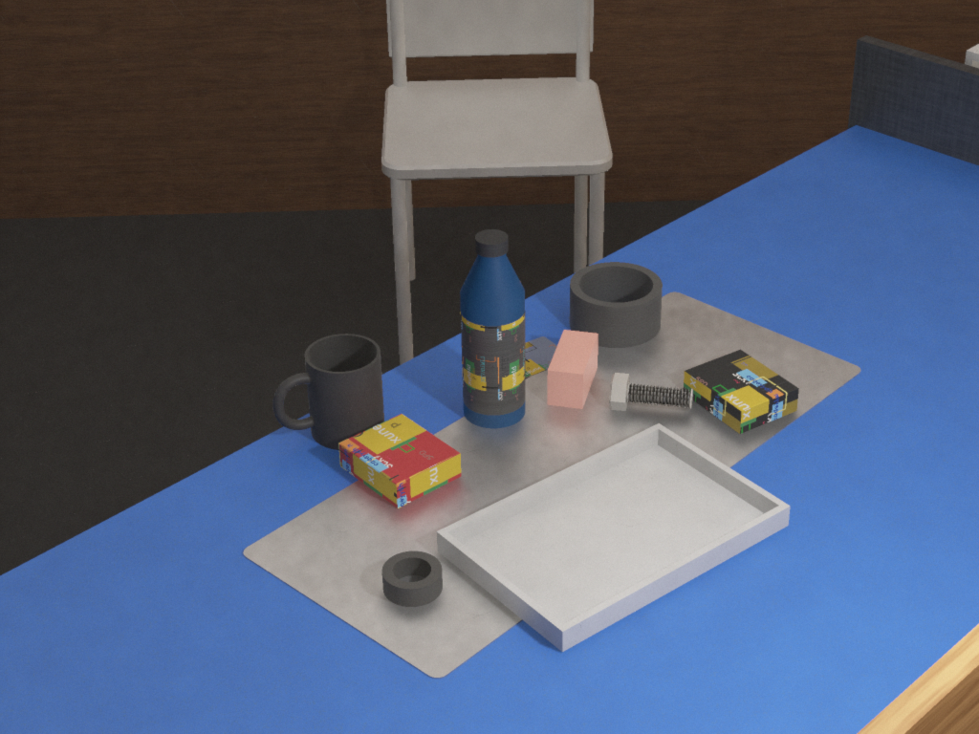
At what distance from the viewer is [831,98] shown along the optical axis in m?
3.923

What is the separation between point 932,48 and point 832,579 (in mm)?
2721

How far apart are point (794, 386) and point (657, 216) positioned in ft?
7.920

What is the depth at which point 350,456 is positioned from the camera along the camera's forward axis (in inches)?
60.06

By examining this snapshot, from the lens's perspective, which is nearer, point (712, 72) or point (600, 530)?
point (600, 530)

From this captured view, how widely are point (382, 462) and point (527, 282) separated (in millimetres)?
2242

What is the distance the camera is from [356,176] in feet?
13.102

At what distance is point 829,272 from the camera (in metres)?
1.846

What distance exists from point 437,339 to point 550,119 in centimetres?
52.3

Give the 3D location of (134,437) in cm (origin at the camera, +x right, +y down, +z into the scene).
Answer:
(-68.2, 13.5, 323.7)

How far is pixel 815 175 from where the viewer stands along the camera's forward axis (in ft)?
6.731

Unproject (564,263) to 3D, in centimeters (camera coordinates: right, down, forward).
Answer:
(16.9, -23.3, 379.7)

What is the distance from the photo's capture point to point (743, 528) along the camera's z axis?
142.8 cm

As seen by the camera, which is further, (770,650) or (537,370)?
(537,370)

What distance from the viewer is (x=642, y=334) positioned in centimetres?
171.7

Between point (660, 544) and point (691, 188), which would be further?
point (691, 188)

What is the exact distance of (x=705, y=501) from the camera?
1490 millimetres
